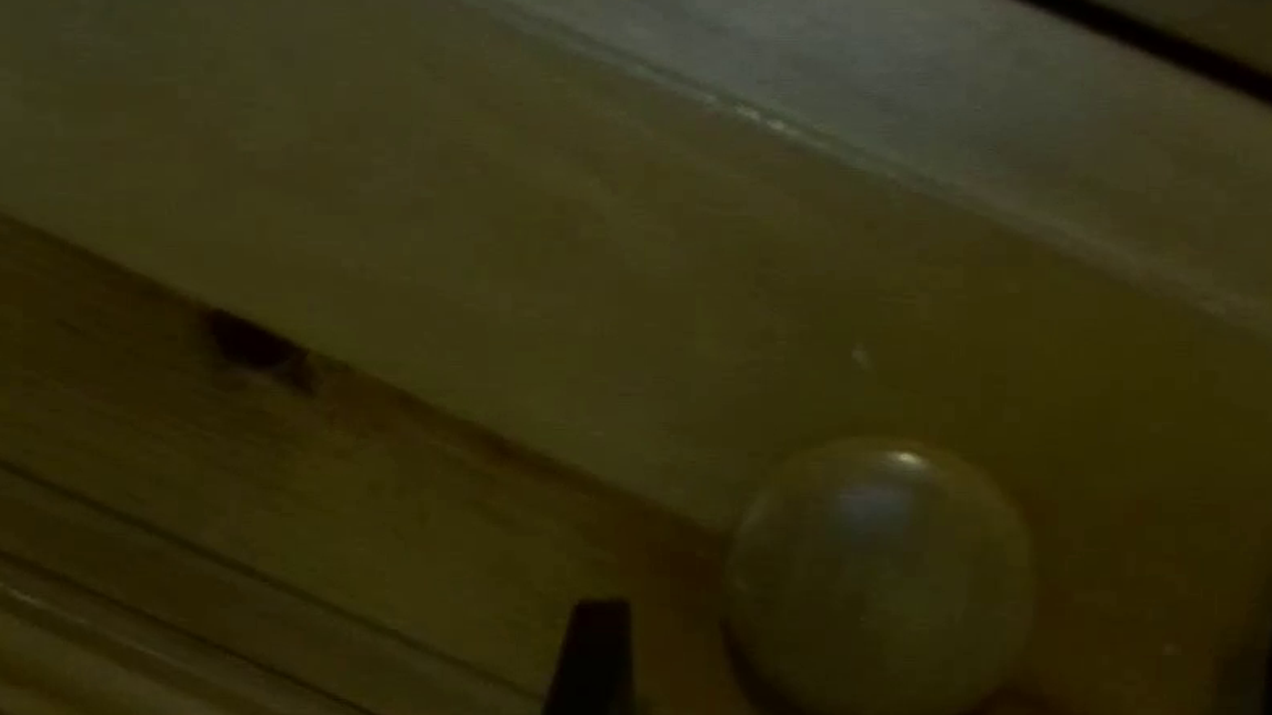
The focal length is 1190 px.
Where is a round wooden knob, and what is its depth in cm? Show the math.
Position in the image: (884, 541)
Edges: (728, 575), (1031, 595)
Size in pixels = √((1031 - 728)² + (595 - 575)²) = 304 px
Actual size ≈ 4.4 cm
Distance from the camera = focal length × actual size / size in pixels = 1190 × 4.4 / 304 = 17.2 cm
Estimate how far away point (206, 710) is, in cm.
20.7
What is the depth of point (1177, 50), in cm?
15.0
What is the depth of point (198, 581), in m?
0.20
